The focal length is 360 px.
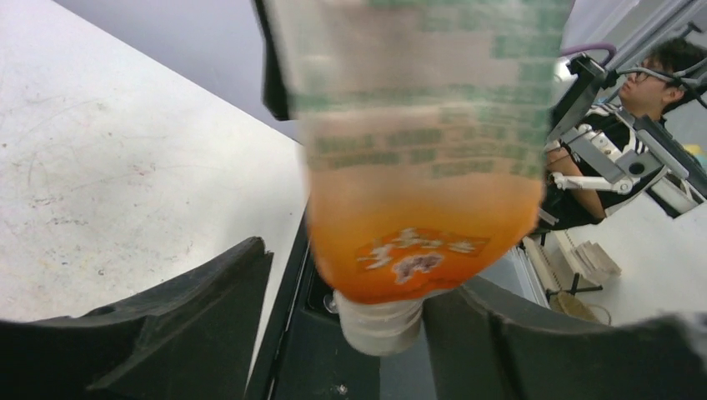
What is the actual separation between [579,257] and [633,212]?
0.41 metres

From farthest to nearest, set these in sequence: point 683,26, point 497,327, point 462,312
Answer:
point 683,26 → point 462,312 → point 497,327

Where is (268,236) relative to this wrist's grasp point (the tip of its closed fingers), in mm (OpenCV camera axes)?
(-110, 27, 355)

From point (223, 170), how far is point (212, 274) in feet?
1.55

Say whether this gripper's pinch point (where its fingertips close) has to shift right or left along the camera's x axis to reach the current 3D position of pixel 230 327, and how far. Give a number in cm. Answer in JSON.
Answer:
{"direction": "left", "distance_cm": 3.1}

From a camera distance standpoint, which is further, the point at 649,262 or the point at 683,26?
the point at 649,262

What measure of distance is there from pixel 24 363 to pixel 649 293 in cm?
248.5

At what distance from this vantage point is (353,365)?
435 millimetres

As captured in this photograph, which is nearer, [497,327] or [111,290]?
[497,327]

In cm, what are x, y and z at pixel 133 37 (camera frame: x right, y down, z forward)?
(-40.2, -30.8, 65.9)

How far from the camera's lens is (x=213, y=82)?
702mm

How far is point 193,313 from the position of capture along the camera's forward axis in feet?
0.27

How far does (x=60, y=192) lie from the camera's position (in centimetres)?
38.2

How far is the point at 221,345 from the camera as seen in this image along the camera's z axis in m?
0.10

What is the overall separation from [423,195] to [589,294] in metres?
2.58

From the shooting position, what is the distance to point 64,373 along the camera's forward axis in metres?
0.05

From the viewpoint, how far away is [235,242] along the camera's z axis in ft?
1.53

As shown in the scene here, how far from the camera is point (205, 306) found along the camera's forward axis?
8.9 cm

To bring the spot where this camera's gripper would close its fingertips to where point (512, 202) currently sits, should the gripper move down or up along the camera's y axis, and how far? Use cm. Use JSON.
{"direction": "up", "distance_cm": 1.7}

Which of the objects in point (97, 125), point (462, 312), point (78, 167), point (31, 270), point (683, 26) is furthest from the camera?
point (683, 26)

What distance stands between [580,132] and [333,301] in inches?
21.75

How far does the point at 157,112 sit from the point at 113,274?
0.947 feet

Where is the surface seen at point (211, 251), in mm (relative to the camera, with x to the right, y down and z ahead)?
(-170, 57, 437)

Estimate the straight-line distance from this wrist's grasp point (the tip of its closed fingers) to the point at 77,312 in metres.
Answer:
0.30

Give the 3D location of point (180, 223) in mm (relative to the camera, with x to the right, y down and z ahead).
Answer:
(-209, 23, 439)

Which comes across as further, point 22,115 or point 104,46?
point 104,46

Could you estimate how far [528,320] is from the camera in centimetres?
6.7
